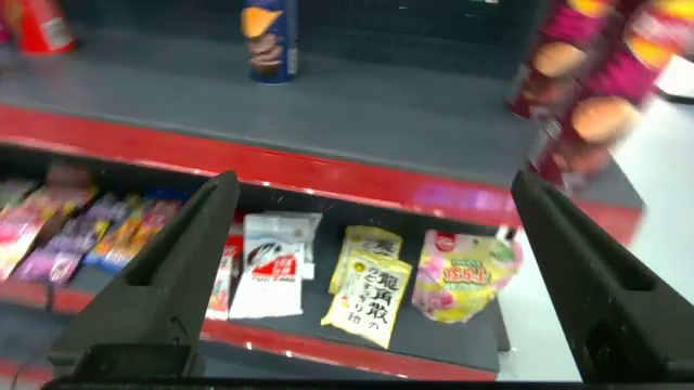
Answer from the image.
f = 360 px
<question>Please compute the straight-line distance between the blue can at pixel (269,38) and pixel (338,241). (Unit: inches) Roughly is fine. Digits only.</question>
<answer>20</answer>
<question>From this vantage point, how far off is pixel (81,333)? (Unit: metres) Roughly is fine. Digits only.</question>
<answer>0.07</answer>
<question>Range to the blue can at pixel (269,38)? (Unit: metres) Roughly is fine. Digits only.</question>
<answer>0.47</answer>
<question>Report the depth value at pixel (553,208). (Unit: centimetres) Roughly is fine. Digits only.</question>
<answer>11</answer>
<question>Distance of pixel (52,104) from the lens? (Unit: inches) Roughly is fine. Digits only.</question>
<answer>16</answer>
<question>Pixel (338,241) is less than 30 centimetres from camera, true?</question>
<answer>No.</answer>
